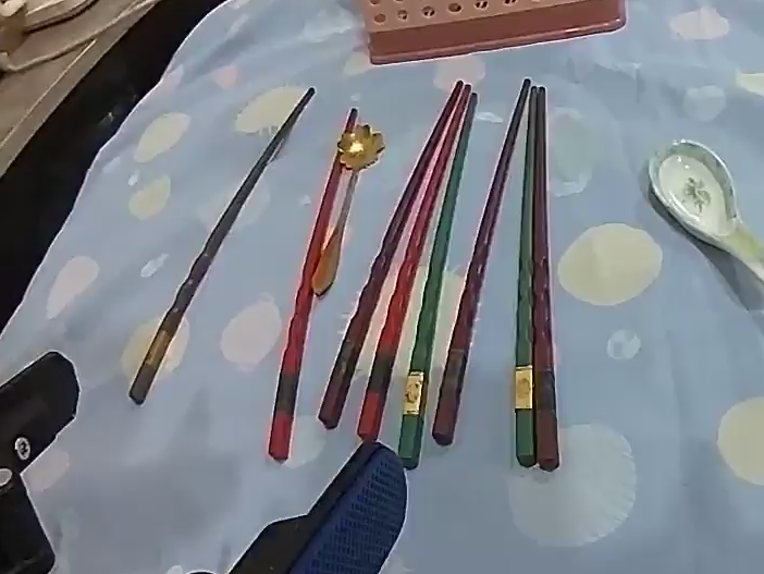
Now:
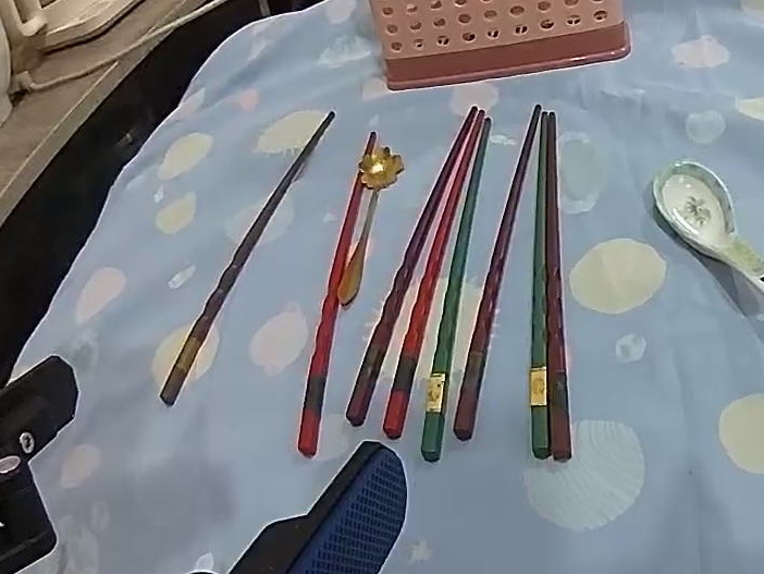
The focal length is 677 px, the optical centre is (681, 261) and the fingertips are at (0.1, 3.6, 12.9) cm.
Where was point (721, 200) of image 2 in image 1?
[721, 183]
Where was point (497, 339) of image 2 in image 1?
[480, 334]
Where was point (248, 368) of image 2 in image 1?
[219, 364]
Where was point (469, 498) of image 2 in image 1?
[452, 509]
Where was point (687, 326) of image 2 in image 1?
[685, 320]
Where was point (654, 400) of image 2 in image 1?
[649, 403]
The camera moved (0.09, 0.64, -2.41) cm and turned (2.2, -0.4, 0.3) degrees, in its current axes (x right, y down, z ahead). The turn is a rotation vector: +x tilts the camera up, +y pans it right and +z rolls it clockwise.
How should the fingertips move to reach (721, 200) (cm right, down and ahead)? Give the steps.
Same point in image 1: (721, 183)
Lens distortion: small
With the camera's turn undone = (721, 183) rotated by (-2.2, 0.4, -0.3) degrees = (725, 209)
Disparity in y = 209 - 200 = 9 px, too small to triangulate
Depth by eye ~ 35.4 cm
Right of the camera = (x - centre x) * depth / focal length = (721 - 681) * 35.4 / 677 = 2.1 cm
Down from the camera = (y - centre y) * depth / focal length = (200 - 261) * 35.4 / 677 = -3.2 cm
From the fingertips = (right, down, depth) - fingertips = (2.1, -3.2, 35.4) - (0.1, 3.6, 12.9) = (2.0, -6.8, 22.5) cm
Would the fingertips close on that exact spot? no
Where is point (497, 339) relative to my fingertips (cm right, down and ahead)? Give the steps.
Same point in image 1: (480, 334)
Lens distortion: small
With the camera's turn undone = (480, 334) rotated by (-2.2, 0.4, -0.3) degrees = (485, 361)
Disparity in y = 361 - 339 = 22 px
Pixels from centre = 361 - 261 = 100 px
Depth = (focal length * move down - pixels from centre * move ahead) / disparity = (677 * 0.64 - 100 * (-2.41)) / 22 = (433.28 - (-241)) / 22 = 674.28 / 22 = 30.6 cm
Right of the camera ~ -8.6 cm
Down from the camera ~ 3.6 cm
From the fingertips = (right, down, depth) - fingertips = (-8.6, 3.6, 30.6) - (0.1, 3.6, 12.9) = (-8.7, 0.0, 17.7) cm
Would the fingertips close on that exact spot? no
